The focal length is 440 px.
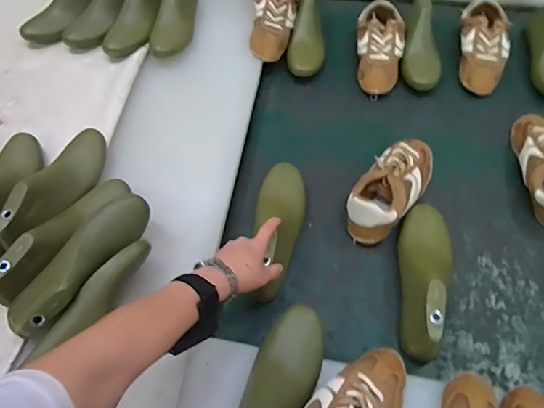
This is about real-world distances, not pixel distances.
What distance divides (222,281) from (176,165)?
28.1 cm

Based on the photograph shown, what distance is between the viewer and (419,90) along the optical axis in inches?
35.57

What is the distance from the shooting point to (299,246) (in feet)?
2.413

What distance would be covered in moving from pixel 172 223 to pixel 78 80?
393 mm

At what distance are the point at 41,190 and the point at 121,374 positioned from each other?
0.374m

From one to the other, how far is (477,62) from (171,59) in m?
0.623

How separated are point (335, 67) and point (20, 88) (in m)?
0.651

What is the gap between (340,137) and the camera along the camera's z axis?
859 mm

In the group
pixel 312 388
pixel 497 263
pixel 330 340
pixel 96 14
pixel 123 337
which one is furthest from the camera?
pixel 96 14

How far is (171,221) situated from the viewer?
67.4cm

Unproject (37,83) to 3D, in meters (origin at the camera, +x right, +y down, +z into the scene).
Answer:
(-0.473, -0.243, 0.849)

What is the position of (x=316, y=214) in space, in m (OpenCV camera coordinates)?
(0.076, 0.018, 0.762)

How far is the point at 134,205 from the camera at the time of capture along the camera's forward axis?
640mm

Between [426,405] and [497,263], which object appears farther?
[497,263]

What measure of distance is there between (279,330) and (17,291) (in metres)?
0.359

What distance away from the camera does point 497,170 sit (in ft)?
2.662

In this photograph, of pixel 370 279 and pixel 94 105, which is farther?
pixel 94 105

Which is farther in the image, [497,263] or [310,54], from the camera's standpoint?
[310,54]

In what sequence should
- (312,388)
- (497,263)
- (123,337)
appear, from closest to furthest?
(123,337), (312,388), (497,263)

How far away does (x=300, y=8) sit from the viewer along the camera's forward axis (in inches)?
37.24

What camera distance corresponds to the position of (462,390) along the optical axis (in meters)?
0.542

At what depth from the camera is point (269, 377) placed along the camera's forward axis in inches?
20.69

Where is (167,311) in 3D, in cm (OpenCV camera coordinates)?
(-10.7, 11.0, 43.8)
